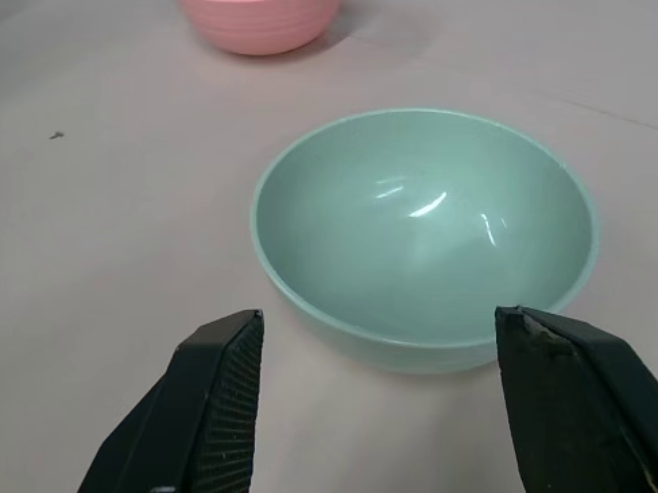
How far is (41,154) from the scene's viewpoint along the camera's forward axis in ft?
1.097

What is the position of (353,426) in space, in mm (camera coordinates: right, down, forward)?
(9, 66, 193)

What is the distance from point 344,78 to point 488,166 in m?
0.162

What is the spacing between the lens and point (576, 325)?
0.081 m

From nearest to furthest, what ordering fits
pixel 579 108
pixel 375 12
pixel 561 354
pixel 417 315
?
pixel 561 354 < pixel 417 315 < pixel 579 108 < pixel 375 12

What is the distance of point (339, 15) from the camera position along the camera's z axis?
1.470ft

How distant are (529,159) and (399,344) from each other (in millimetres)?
126

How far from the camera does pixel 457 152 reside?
26.5cm

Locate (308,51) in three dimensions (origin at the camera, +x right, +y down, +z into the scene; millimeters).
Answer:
(-16, -148, 408)

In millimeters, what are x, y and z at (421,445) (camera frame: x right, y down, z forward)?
(32, 70, 183)

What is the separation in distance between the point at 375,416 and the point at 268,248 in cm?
7.7

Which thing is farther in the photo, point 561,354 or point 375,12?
point 375,12

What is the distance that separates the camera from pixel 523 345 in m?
0.088

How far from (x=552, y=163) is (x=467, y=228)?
0.169 feet

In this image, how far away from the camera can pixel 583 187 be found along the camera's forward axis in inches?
8.43

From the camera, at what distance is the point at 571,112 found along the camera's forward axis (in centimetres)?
34.7

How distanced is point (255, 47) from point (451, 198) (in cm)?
19.6

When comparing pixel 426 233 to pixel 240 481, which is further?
pixel 426 233

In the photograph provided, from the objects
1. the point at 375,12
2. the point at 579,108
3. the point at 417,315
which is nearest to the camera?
the point at 417,315

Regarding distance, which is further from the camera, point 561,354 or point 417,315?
point 417,315

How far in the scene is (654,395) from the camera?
0.207 ft

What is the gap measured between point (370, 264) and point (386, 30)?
256 millimetres

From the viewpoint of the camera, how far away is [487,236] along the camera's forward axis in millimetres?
259
